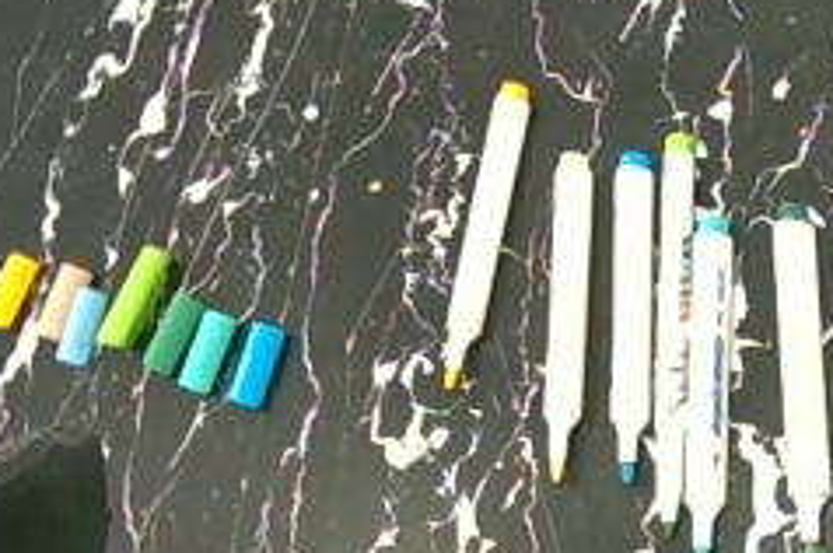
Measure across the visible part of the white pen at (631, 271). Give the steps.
Actual size: about 11.0 cm
Endpoints: (631, 152), (631, 481)
Size in the image = 481 - 152 = 329 px
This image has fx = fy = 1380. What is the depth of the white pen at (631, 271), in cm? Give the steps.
Depth = focal length * actual size / size in the image = 1380 * 11.0 / 329 = 46.1 cm
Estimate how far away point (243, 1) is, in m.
0.573
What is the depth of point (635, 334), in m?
0.441
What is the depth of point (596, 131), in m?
0.482
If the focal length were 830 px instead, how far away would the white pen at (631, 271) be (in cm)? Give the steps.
Depth = focal length * actual size / size in the image = 830 * 11.0 / 329 = 27.8 cm
